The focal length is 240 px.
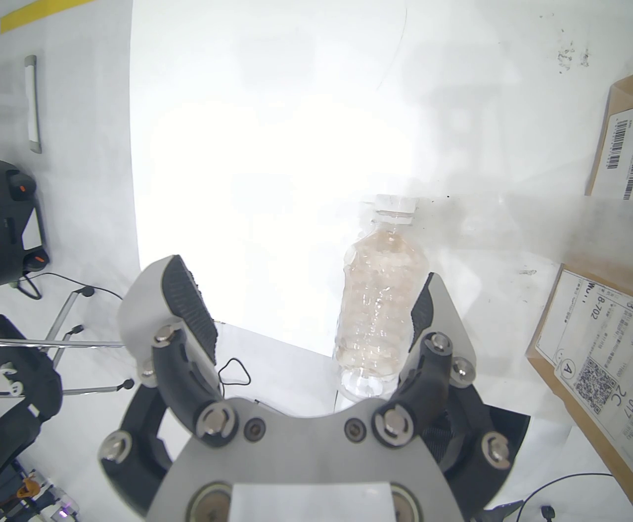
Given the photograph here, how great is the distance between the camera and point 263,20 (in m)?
0.193

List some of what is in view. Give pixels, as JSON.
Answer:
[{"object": "clear bottle", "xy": [382, 301]}]

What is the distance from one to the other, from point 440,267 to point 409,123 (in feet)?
0.411

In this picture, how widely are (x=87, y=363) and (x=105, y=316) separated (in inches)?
22.31

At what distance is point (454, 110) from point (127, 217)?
4.410 feet

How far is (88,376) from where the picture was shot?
5.322ft

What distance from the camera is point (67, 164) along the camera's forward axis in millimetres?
1117

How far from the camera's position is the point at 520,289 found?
19.8 cm

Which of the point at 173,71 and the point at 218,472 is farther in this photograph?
the point at 173,71

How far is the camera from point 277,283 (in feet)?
0.869

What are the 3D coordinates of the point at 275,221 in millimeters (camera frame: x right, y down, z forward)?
(-34, -43, 244)

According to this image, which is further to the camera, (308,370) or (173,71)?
(308,370)

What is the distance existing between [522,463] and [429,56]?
0.887 m

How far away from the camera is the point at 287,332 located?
280 mm

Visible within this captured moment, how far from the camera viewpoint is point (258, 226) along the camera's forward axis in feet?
0.825

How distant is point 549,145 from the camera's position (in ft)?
0.533

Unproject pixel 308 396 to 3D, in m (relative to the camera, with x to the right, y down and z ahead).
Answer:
(-0.001, 0.615, 1.077)

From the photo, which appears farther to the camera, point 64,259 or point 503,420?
point 64,259
